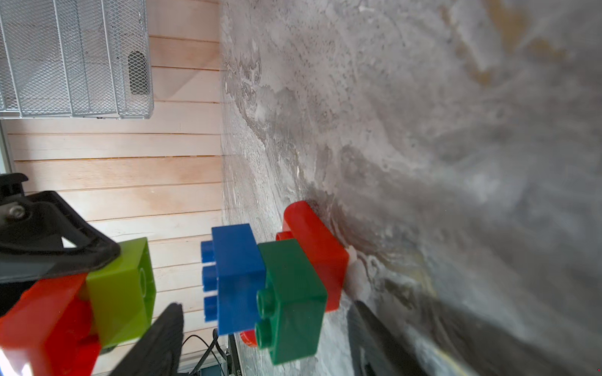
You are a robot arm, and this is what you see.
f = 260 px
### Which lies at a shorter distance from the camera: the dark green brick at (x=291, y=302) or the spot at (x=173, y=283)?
The dark green brick at (x=291, y=302)

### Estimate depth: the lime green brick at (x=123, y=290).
9cm

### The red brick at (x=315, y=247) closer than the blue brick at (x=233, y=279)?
No

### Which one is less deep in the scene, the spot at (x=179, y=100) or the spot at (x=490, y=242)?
The spot at (x=490, y=242)

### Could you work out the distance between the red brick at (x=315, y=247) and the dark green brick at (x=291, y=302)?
3cm

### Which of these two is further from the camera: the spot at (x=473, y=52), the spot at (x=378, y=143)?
The spot at (x=378, y=143)

